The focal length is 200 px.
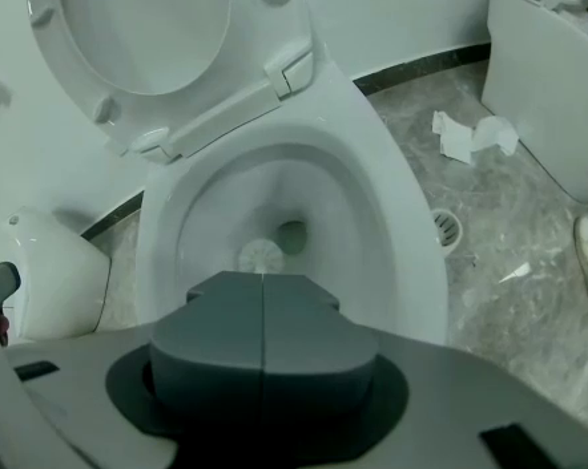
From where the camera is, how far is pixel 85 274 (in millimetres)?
679

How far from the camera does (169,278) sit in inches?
9.34

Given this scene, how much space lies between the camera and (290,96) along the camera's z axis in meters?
0.24

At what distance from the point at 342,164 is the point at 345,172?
12mm

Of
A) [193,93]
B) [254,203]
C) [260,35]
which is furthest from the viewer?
[254,203]

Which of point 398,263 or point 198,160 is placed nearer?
point 398,263

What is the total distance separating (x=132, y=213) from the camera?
3.005 feet

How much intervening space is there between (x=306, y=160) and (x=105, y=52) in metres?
0.35

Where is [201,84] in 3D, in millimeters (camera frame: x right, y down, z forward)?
(-111, -189, 193)

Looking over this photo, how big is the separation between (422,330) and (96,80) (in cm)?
44.6

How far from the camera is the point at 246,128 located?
25.4cm

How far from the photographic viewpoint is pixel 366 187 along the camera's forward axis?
188 mm

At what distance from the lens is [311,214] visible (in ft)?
1.32

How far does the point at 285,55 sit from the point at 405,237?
0.25 metres

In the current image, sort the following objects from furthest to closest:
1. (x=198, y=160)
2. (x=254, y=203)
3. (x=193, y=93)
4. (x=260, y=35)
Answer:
1. (x=254, y=203)
2. (x=198, y=160)
3. (x=193, y=93)
4. (x=260, y=35)

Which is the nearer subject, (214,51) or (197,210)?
(214,51)

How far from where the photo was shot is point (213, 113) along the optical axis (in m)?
0.23

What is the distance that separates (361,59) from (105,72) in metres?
0.75

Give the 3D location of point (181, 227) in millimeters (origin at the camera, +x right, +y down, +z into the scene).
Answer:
(-173, -8, 281)

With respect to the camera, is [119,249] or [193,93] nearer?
[193,93]

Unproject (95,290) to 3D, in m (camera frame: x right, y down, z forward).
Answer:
(-0.995, 0.324, 0.726)

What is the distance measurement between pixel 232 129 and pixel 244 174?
102 millimetres

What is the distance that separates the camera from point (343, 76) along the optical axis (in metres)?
0.23
